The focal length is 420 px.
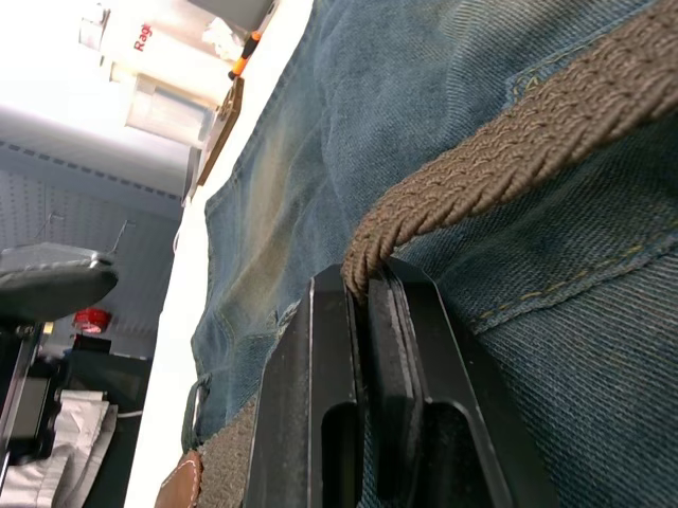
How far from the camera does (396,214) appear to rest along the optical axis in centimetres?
7.7

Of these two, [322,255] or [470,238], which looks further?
[322,255]

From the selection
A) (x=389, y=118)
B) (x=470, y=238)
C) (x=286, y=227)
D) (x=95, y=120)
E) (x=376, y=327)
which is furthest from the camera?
(x=95, y=120)

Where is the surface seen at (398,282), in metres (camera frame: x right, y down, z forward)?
(0.011, 0.006, 0.072)

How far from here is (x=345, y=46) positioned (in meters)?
0.182

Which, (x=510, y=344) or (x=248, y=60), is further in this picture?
(x=248, y=60)

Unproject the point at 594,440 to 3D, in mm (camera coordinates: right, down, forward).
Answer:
(41, 31, 65)

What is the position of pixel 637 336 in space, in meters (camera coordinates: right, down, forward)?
(0.047, 0.014, 0.064)

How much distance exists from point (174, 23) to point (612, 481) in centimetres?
77.1

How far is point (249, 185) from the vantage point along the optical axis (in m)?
0.377

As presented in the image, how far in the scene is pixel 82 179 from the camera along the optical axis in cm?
89.9

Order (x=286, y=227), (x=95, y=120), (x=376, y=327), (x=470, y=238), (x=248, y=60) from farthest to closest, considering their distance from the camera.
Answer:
(x=95, y=120)
(x=248, y=60)
(x=286, y=227)
(x=470, y=238)
(x=376, y=327)

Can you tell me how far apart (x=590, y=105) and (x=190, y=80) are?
68.7cm

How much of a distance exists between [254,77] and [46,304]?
46.2 centimetres

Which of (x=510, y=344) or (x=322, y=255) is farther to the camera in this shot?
(x=322, y=255)

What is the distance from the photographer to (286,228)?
21.7 cm

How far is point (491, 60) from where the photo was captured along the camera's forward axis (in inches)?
3.88

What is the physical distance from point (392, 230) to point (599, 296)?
37mm

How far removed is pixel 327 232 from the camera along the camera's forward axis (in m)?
0.156

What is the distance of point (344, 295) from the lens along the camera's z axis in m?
0.072

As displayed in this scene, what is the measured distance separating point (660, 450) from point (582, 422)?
11mm

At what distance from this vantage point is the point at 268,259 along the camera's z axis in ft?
0.752

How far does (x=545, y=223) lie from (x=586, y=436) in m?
0.037
